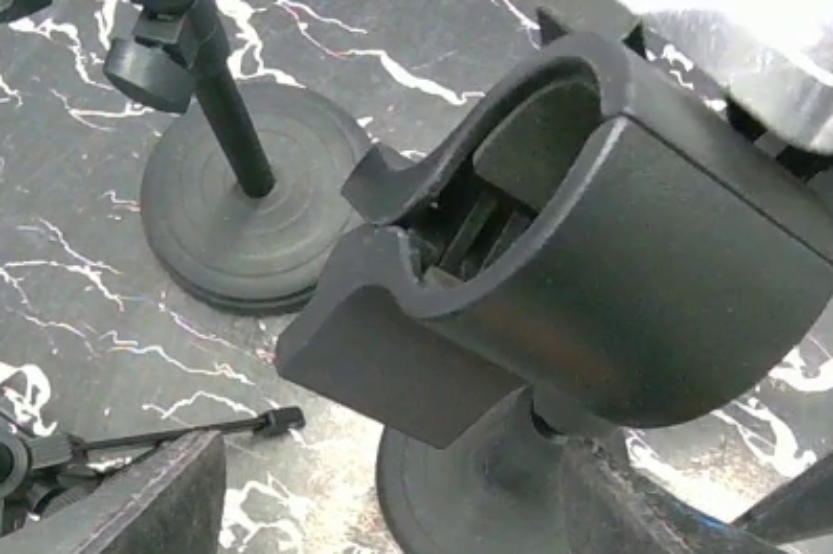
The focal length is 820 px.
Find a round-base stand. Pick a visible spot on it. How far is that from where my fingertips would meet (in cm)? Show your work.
Where the fingertips would meet: at (390, 456), depth ≈ 14.9 cm
Round-base stand: at (241, 254), depth ≈ 37.0 cm
Forward = object depth − fingertip depth = 37.0 − 14.9 = 22.1 cm
Right of the fingertips ≈ -7.0 cm
Down from the fingertips ≈ -6.4 cm
Total distance = √(forward² + right² + down²) = √(22.1² + (-7.0)² + (-6.4)²) = 24.0 cm
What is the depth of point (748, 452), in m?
0.365
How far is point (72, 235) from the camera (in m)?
0.393
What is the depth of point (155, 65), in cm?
24.8
